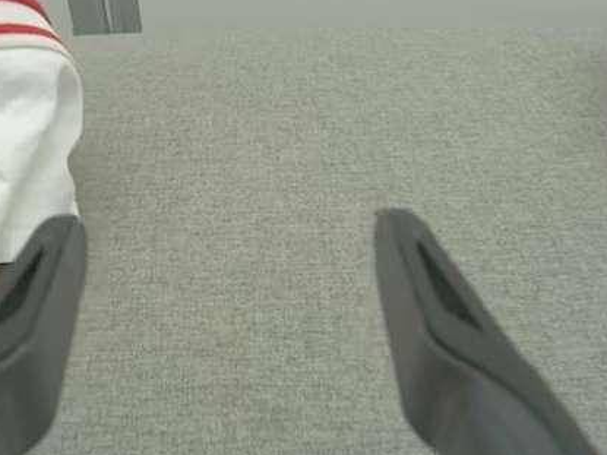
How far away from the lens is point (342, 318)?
0.247m

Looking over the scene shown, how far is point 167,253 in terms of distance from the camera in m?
0.267

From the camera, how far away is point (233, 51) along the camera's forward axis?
0.423m

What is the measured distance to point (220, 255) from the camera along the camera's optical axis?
0.875 feet

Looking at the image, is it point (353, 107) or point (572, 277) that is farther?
point (353, 107)

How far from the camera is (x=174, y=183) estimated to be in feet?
0.987

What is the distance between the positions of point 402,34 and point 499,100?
0.099 m

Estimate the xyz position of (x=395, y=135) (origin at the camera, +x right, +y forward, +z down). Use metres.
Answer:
(0.041, 0.334, -0.042)

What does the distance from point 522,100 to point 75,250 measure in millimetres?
307

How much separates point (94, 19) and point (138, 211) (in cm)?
53.1

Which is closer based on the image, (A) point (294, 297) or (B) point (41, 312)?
(B) point (41, 312)

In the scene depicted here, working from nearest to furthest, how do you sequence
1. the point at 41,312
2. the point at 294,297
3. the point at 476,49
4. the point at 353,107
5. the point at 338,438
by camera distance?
the point at 41,312 < the point at 338,438 < the point at 294,297 < the point at 353,107 < the point at 476,49

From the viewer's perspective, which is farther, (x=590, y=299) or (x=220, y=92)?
(x=220, y=92)

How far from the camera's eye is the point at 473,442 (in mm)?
79

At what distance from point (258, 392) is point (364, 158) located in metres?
0.131

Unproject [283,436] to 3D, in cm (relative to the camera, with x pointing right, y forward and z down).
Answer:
(-0.6, 21.3, 6.0)

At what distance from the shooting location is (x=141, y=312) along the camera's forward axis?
24.5cm

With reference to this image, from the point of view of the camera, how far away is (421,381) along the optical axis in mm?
87

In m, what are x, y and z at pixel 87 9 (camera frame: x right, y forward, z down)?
(-0.231, 0.740, -0.235)

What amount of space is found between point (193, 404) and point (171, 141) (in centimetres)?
14.6

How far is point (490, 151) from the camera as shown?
0.326 m

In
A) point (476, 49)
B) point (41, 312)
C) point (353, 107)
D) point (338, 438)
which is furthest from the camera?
point (476, 49)

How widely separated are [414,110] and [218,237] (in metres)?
0.132
